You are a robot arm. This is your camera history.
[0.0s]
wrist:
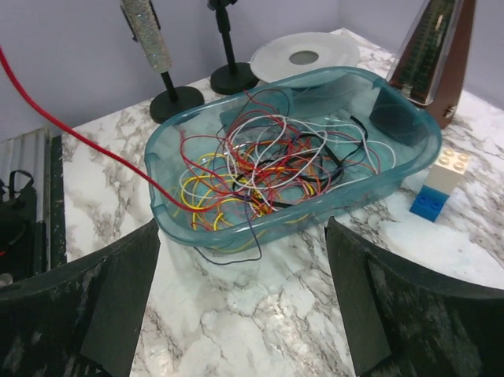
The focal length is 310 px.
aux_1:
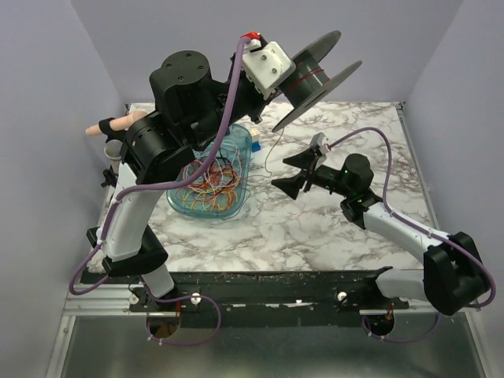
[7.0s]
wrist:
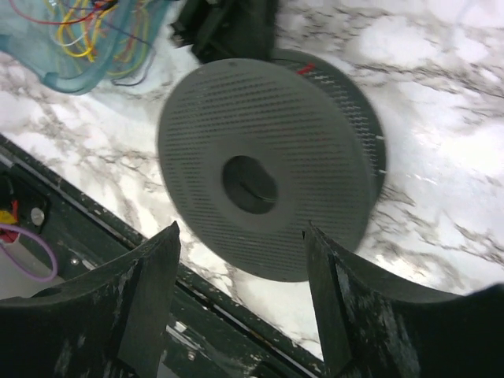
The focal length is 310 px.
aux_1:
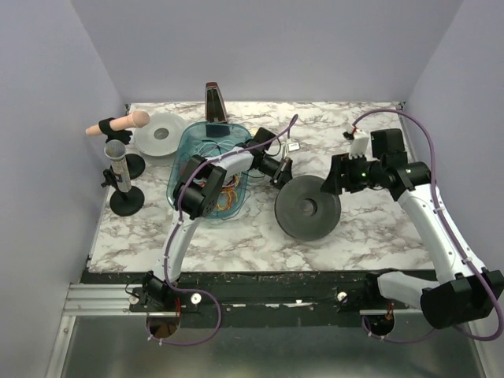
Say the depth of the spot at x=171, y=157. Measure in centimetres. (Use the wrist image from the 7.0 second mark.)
28.8 centimeters or so.
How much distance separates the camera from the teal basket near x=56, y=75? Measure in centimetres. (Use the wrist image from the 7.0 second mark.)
It's about 35.2 centimeters away.
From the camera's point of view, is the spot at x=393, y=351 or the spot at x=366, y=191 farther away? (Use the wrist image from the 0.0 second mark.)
The spot at x=366, y=191 is further away.
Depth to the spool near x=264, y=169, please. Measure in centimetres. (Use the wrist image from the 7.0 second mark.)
That's 24.9 centimeters.
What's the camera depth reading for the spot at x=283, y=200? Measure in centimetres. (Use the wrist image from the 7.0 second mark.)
The camera is 25.0 centimeters from the spot at x=283, y=200.
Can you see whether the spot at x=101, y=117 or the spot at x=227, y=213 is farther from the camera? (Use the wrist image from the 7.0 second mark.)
The more distant is the spot at x=101, y=117.
